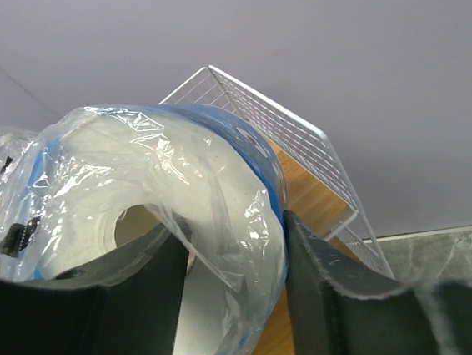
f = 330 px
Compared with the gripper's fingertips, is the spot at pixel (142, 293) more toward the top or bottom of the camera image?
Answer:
bottom
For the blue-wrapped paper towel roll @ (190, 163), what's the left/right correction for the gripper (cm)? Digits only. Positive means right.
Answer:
-1.6
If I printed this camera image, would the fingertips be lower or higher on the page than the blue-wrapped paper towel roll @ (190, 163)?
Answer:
lower
